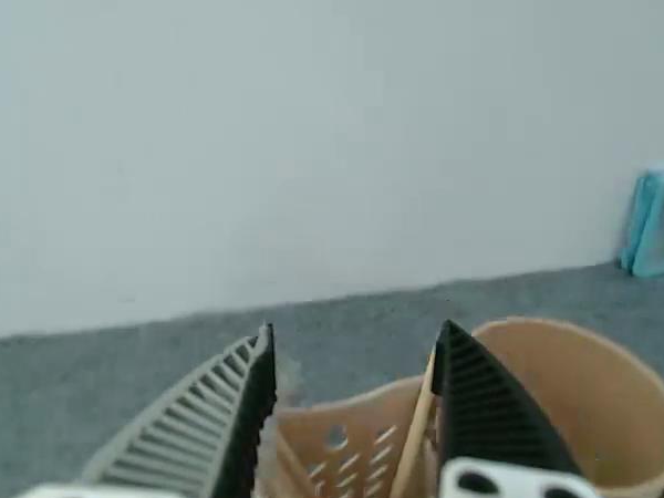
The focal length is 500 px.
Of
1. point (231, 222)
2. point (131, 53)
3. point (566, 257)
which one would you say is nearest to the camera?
point (131, 53)

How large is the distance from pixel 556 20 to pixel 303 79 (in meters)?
0.209

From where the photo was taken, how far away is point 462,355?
0.111 meters

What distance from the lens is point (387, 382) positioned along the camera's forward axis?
1.361 ft

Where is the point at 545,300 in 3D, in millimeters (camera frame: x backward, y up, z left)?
(-524, -54, -222)

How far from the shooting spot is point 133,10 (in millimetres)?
317

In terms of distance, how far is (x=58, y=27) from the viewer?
0.308 m

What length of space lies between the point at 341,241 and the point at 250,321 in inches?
4.46

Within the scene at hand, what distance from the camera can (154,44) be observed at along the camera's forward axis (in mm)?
330

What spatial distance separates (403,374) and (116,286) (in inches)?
9.98

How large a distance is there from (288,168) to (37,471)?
0.277m

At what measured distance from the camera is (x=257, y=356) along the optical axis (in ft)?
0.363

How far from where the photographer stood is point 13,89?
318 millimetres

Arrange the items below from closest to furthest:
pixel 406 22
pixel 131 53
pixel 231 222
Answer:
pixel 131 53 < pixel 406 22 < pixel 231 222

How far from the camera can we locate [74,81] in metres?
0.327

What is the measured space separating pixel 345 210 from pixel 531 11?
0.215 metres

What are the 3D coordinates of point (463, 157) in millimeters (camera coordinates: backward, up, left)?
(-449, 82, -117)

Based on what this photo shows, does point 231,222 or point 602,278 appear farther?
point 602,278

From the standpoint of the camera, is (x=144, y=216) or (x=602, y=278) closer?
(x=144, y=216)

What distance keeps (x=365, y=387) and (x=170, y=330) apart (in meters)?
0.183

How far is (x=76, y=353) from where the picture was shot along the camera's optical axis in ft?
1.382

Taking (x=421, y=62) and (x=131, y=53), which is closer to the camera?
(x=131, y=53)

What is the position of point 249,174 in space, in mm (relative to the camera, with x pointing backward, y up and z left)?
(-400, 60, 66)
